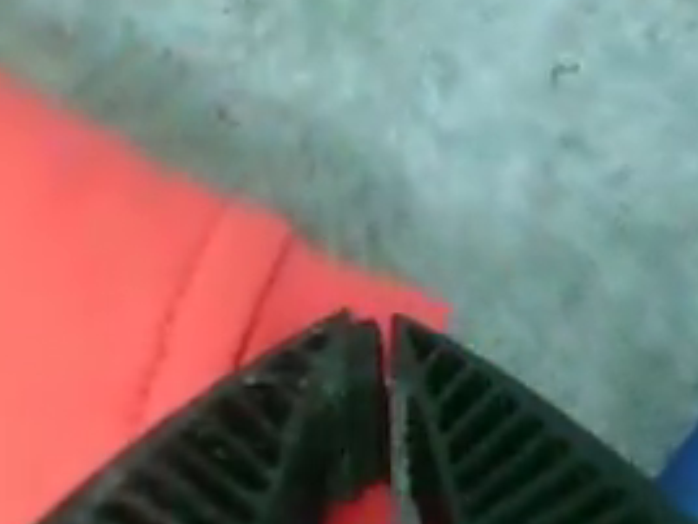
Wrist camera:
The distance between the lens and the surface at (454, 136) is 5.7 inches.
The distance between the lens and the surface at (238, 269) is 5.5 inches.
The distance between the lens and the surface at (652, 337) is 6.1 inches.
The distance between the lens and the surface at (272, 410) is 4.8 inches.
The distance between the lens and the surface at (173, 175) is 5.5 inches.
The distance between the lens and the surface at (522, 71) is 5.6 inches.
